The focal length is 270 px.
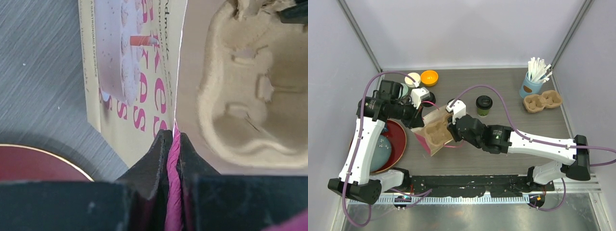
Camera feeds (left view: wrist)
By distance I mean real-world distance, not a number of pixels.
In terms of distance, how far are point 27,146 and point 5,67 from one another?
0.11 meters

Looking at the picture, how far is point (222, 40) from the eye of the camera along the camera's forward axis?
157 mm

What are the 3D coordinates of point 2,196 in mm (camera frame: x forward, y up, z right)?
(36, -10, -19)

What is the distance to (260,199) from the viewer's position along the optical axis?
0.106 feet

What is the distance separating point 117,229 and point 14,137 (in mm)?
400

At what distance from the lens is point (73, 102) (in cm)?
38.9

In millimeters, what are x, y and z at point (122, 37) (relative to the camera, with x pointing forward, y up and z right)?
(194, 57, -23)

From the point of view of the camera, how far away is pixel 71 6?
0.36 metres

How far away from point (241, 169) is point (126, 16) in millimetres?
128

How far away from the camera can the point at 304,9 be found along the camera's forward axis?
0.14m

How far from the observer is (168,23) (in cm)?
12.0

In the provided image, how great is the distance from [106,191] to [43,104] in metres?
0.38

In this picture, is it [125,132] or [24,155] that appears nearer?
[125,132]

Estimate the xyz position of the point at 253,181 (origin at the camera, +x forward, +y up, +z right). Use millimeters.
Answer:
(34, -9, 13)

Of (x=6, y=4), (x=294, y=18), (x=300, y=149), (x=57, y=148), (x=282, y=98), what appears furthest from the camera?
(x=57, y=148)

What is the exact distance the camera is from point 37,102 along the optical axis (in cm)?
38.3

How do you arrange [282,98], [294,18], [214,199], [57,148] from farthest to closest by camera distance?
[57,148] → [282,98] → [294,18] → [214,199]

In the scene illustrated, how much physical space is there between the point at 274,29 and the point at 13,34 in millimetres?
331

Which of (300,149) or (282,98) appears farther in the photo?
(282,98)

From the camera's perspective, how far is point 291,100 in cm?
18.9

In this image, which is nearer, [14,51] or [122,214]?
[122,214]

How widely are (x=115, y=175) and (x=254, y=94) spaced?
28.0 cm

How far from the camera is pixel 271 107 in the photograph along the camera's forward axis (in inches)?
7.91
